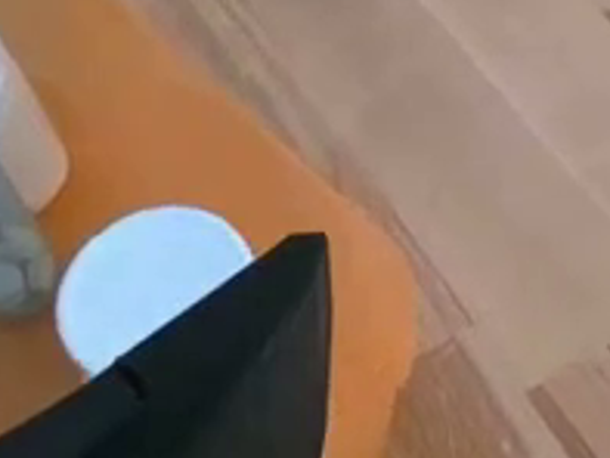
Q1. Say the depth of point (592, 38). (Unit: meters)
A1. 0.293 meters, roughly.

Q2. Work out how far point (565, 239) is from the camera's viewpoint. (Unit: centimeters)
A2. 25.8 centimeters from the camera.

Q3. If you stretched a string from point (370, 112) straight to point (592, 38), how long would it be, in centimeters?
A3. I'd say 7.2 centimeters.

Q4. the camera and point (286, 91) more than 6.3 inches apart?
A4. Yep

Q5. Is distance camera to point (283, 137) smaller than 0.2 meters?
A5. Nope

